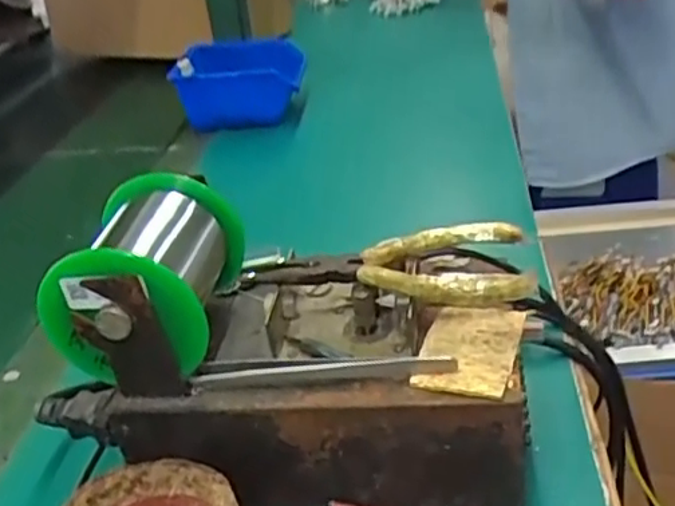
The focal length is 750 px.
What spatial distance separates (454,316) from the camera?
0.340 metres

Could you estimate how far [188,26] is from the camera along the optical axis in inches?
36.14

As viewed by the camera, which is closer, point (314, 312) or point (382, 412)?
point (382, 412)

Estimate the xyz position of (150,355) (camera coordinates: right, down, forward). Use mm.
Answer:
(-78, 43, 320)

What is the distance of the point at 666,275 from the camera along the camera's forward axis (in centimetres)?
109.7

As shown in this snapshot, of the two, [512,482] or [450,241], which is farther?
[450,241]

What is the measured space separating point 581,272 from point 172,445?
89.7cm

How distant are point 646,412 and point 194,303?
791 millimetres

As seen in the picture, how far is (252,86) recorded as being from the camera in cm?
78.1

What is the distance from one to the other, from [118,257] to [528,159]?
50.42 inches

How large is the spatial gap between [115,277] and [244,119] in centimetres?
53.3

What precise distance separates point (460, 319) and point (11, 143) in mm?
1099

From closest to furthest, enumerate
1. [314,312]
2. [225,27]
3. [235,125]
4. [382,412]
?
[382,412]
[314,312]
[235,125]
[225,27]

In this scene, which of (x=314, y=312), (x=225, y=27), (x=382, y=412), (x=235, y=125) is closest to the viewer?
(x=382, y=412)

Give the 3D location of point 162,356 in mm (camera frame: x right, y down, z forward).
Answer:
(-73, 44, 319)

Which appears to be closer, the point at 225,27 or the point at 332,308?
the point at 332,308

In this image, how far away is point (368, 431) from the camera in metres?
0.315

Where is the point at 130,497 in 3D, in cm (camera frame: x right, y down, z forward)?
(-9.2, 10.9, 34.0)

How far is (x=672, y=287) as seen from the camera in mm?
1064

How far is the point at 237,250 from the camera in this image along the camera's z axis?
37.0cm

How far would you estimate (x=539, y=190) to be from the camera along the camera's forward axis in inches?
60.89

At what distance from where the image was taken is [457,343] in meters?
0.328

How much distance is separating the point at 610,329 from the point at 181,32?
686mm
